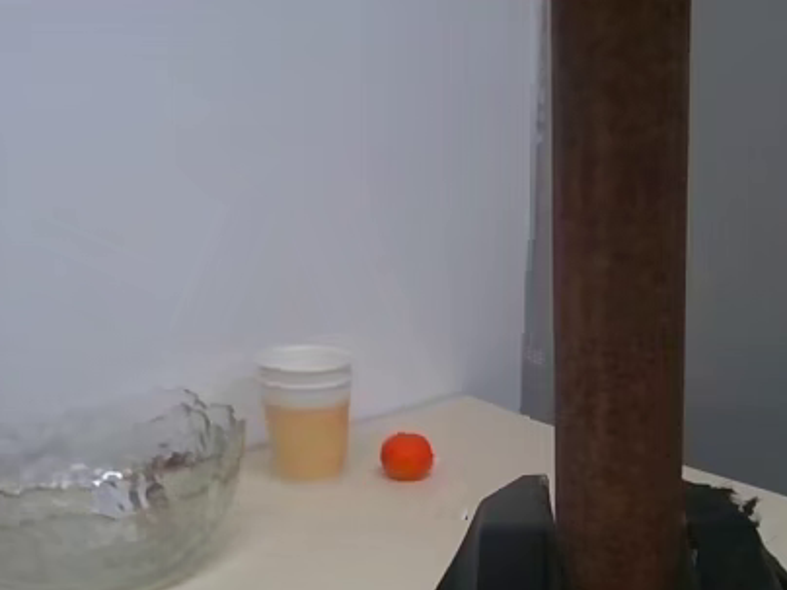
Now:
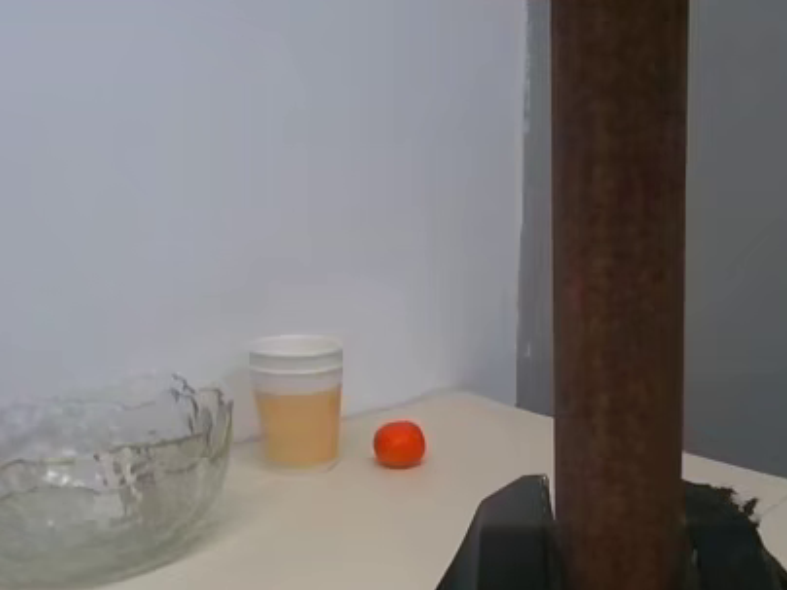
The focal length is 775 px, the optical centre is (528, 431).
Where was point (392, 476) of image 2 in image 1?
[399, 488]
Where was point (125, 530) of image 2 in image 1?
[140, 553]
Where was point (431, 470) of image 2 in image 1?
[437, 482]
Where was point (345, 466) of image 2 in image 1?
[352, 478]
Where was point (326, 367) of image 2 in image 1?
[335, 381]
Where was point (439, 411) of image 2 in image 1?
[445, 420]
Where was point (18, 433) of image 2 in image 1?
[31, 448]
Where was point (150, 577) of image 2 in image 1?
out of view
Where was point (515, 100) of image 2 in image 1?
[524, 105]
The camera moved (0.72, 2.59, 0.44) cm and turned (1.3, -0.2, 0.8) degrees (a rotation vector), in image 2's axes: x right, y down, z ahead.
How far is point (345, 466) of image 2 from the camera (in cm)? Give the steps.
In image 1: (352, 478)
Lens distortion: small
Corrected for the turn = (352, 478) rotated by (-1.3, 0.2, -0.8) degrees = (355, 498)
Shift in y = 498 - 466 = 32 px
Pixels from centre = 498 - 431 = 67 px
Depth = (focal length * move down - pixels from centre * move ahead) / shift = (775 * 2.59 - 67 * 0.44) / 32 = (2007.25 - 29.48) / 32 = 1977.77 / 32 = 61.8 cm
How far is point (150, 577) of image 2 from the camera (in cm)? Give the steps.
In image 1: out of view, so can't triangulate
Estimated depth ≈ 43.3 cm
